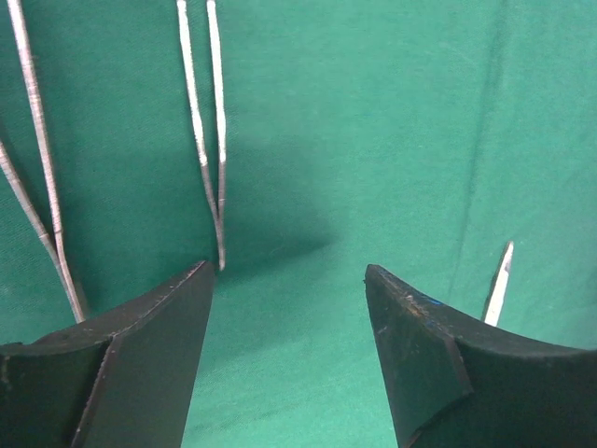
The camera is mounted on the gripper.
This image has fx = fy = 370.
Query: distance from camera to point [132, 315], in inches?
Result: About 3.5in
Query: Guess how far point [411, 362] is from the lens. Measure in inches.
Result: About 3.7in
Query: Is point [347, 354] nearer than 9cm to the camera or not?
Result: No
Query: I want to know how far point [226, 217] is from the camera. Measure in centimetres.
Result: About 14.2cm
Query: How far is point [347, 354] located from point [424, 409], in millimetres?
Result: About 115mm
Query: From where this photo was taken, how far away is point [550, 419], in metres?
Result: About 0.049m
